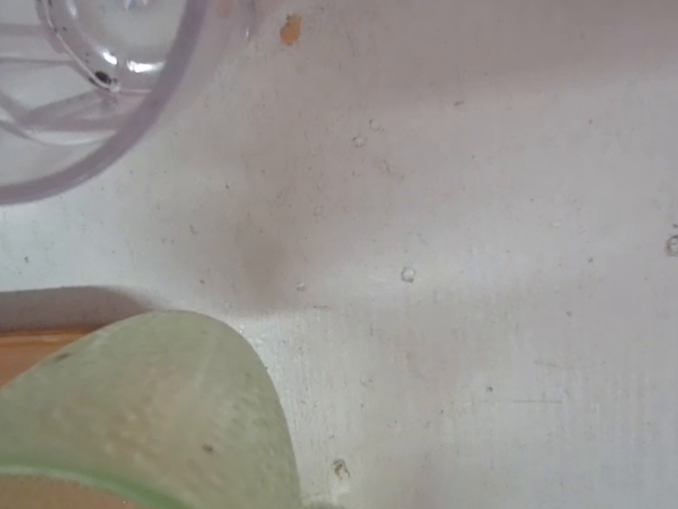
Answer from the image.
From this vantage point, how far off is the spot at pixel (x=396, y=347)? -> Maybe 7.8 inches.
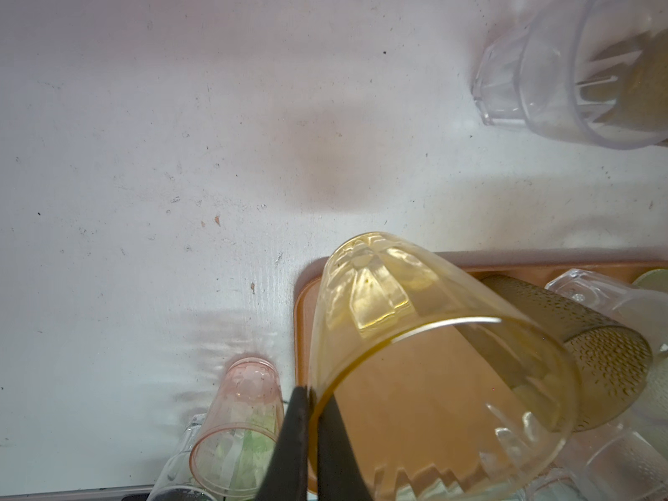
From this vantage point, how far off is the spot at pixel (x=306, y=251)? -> Maybe 9.4 inches.
